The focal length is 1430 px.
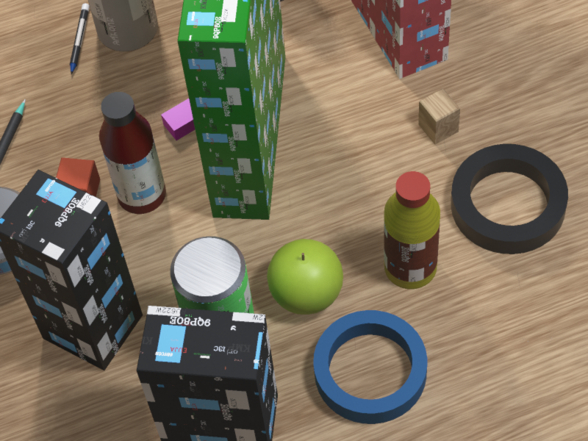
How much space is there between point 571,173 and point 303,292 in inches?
12.17

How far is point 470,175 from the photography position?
1387mm

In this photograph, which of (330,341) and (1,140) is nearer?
(330,341)

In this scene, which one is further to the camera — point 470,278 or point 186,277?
point 470,278

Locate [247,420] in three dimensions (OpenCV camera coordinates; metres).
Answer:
(-0.040, 0.170, 1.211)

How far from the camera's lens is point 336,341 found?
4.293 feet

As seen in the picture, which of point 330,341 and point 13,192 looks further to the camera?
point 13,192

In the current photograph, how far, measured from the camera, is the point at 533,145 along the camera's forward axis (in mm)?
1430

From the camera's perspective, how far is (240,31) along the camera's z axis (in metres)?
1.167

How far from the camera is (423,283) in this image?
134.9 cm

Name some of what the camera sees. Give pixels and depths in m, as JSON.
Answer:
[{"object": "box", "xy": [234, 98], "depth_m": 1.230}]

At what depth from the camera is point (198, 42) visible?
3.826ft

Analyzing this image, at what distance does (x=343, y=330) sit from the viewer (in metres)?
1.309

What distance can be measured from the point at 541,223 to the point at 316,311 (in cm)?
23.2

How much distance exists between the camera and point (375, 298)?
1.351 m

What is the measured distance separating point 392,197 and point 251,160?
0.451ft

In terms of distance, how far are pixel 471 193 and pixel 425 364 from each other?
0.667 ft

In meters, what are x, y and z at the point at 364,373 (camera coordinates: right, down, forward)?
(0.065, 0.141, 1.311)
